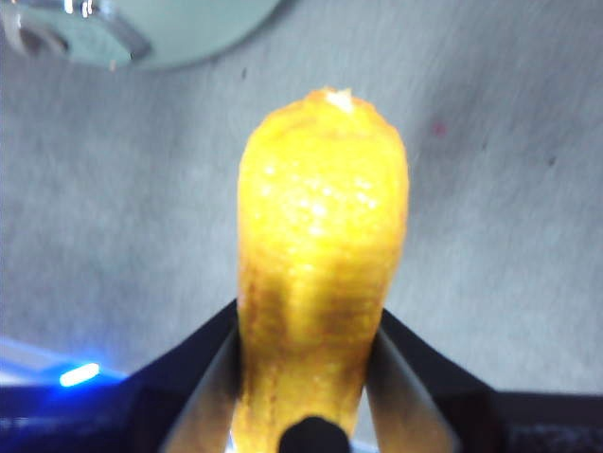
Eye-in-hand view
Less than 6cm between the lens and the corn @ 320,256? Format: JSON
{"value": false}
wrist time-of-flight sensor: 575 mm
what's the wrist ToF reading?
575 mm
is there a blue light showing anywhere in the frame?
Yes, at the lower left.
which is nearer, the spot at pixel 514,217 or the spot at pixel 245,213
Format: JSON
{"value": "spot at pixel 245,213"}
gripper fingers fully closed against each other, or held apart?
Held apart, with the yellow object between them.
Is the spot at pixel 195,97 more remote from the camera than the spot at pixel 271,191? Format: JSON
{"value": true}
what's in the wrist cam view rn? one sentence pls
A shiny yellow object that looks like an ear of corn is at the gripper's fingers over a grey surface, with part of a pale green object at the top left and a blue light at the lower left.
